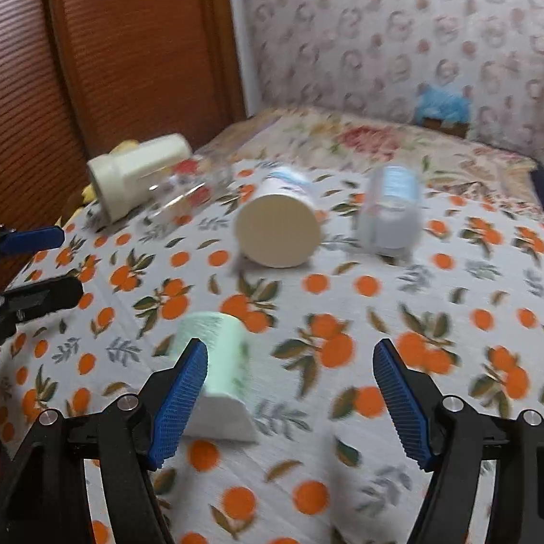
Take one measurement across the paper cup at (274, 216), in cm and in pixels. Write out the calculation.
Physical size ~ 6.7 cm
Endpoints: (251, 198), (316, 248)
Size in the image = sqrt((316 - 251)**2 + (248 - 198)**2) = 82 px
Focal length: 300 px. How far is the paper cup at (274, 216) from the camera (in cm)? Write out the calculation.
Distance = focal length * physical size / size in the image = 300 * 6.7 / 82 = 24.5 cm
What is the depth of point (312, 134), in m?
1.16
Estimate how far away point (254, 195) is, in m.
0.23
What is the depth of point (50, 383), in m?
0.18
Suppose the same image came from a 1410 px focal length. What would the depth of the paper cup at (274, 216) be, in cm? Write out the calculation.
Distance = focal length * physical size / size in the image = 1410 * 6.7 / 82 = 115.2 cm
